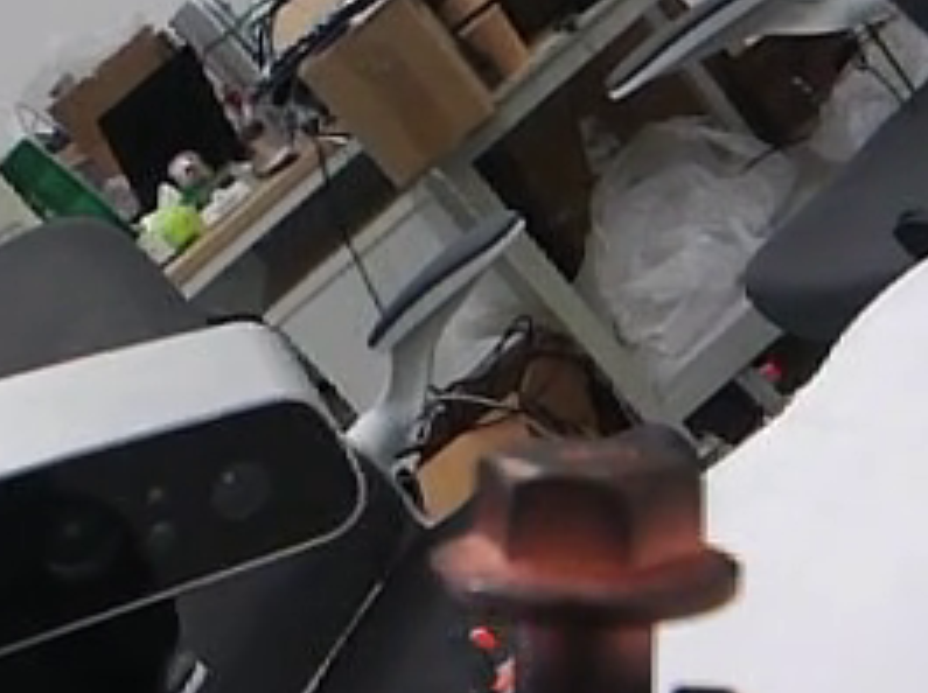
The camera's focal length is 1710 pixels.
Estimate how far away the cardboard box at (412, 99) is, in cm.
236.4
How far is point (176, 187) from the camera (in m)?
3.447
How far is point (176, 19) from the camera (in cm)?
354.4
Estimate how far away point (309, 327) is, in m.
3.180
